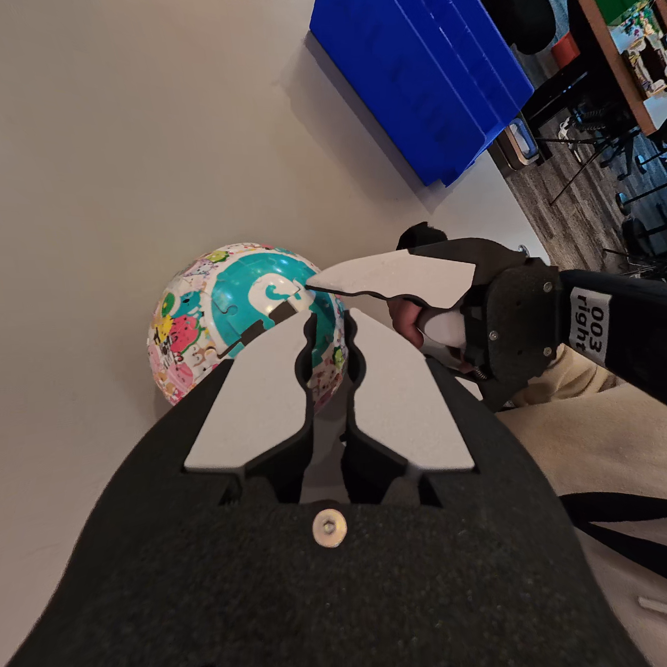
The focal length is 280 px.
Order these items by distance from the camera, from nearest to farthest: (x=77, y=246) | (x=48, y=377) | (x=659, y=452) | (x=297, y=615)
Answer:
(x=297, y=615)
(x=48, y=377)
(x=77, y=246)
(x=659, y=452)

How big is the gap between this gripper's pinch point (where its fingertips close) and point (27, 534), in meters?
0.237

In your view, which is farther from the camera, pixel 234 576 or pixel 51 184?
pixel 51 184

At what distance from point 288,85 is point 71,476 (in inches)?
17.61

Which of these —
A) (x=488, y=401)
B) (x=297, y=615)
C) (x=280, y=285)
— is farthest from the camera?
(x=488, y=401)

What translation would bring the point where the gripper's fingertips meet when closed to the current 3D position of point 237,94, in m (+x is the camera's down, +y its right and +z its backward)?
(-0.255, -0.105, -0.166)

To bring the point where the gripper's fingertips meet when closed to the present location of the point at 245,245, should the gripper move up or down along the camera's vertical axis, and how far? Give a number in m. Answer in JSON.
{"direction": "up", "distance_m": 0.042}

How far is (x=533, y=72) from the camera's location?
2412 millimetres

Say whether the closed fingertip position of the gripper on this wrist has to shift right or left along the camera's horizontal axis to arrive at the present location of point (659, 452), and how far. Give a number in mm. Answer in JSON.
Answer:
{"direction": "right", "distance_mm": 285}

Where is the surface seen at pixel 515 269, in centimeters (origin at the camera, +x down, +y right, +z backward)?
(-3.6, 10.2, -15.6)

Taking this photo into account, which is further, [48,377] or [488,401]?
[48,377]

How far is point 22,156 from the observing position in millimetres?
212

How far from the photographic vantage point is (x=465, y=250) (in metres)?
0.152

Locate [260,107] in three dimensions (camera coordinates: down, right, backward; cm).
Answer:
(-25.9, -8.4, -32.0)

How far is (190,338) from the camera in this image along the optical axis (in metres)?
0.136

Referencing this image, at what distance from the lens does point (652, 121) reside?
3.411 feet

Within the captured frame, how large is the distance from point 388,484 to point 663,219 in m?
5.412

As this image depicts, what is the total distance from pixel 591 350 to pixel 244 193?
1.020ft

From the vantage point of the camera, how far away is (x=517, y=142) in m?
1.235

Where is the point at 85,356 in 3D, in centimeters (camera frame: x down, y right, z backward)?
(1.7, -18.3, -20.6)

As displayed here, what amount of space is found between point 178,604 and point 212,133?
0.361 meters

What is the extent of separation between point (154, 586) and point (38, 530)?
22.8cm

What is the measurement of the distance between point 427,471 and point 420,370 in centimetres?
3.4

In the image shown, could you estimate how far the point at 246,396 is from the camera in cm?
8.0

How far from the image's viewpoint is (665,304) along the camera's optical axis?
10.8cm

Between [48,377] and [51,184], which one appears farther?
[51,184]

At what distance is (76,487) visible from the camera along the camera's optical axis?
19.0 cm
